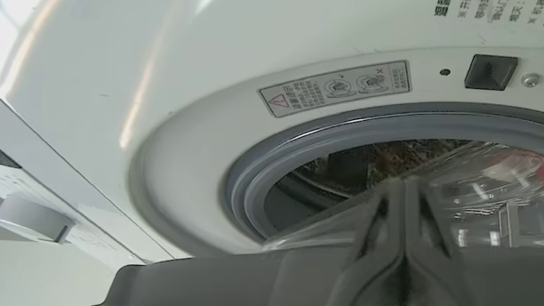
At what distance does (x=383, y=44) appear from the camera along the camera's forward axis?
6.14 inches

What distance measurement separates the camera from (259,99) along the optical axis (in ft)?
0.74

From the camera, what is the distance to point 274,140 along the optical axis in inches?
10.43

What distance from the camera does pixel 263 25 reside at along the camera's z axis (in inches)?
6.22

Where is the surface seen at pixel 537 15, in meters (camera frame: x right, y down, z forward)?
(0.088, -0.046, 0.129)

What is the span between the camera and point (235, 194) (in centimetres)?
33.3

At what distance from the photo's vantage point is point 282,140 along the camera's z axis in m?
0.26

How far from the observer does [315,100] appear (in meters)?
0.22

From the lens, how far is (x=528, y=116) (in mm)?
199

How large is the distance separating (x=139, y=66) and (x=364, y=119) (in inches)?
4.20

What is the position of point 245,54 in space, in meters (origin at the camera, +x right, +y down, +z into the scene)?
(-0.010, -0.038, 0.176)

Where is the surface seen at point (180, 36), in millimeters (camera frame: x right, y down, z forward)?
(-33, -43, 172)

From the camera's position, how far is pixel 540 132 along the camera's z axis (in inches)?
7.88
